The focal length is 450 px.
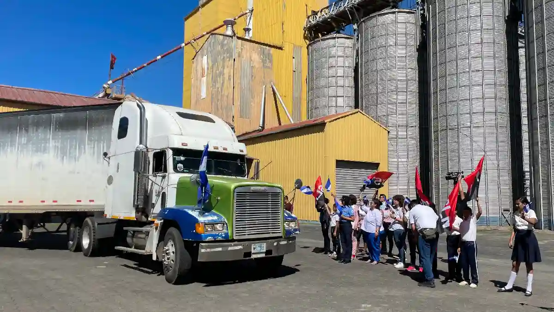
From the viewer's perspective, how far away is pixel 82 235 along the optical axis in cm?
1367

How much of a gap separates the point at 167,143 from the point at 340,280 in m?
5.03

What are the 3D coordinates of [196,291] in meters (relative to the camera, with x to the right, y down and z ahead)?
(-1.53, 2.57, 8.54)

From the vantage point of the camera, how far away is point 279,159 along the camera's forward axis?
31219mm

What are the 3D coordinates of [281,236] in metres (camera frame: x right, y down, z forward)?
(0.11, 1.78, 9.92)

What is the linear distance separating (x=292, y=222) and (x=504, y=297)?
14.8 feet

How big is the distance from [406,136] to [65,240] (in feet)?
78.6

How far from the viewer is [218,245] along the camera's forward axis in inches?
348

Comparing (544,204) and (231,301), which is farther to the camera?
(544,204)

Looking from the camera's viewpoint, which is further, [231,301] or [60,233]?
[60,233]

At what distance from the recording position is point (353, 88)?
3956cm

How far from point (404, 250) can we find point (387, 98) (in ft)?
76.2

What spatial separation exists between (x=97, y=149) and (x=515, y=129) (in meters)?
26.9

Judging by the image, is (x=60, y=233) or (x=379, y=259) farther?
(x=60, y=233)

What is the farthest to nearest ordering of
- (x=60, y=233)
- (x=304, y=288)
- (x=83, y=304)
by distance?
1. (x=60, y=233)
2. (x=304, y=288)
3. (x=83, y=304)

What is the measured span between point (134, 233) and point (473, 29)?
26.1m

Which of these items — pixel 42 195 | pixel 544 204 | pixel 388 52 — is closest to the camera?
pixel 42 195

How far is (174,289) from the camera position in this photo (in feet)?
28.6

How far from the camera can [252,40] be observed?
4188 centimetres

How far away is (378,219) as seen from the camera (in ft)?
39.9

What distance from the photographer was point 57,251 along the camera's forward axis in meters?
14.3

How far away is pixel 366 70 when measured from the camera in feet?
117

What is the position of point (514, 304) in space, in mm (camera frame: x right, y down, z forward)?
(4104, 2556, 7773)
